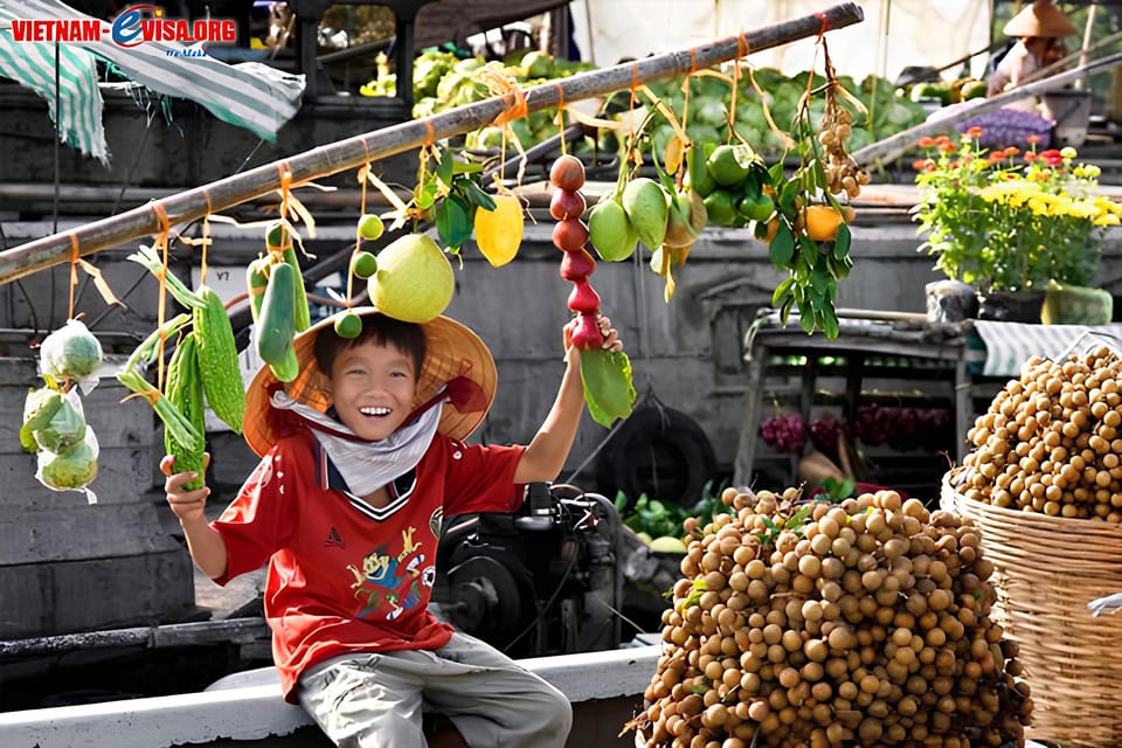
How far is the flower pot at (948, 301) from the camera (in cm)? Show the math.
Endpoints: (925, 301), (979, 301)
Actual span ≈ 26.0 cm
Span in the image = 979 − 925 = 54 px
Focal length ≈ 1460 px
Distance = focal length × actual span ÷ span in the image = 1460 × 26.0 ÷ 54 = 703.0 cm
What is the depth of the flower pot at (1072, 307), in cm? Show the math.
Endpoints: (1042, 303), (1112, 306)
Actual span ≈ 34.1 cm
Span in the image = √((1112 − 1042)² + (306 − 303)²) = 70 px
Distance = focal length × actual span ÷ span in the image = 1460 × 34.1 ÷ 70 = 711.2 cm
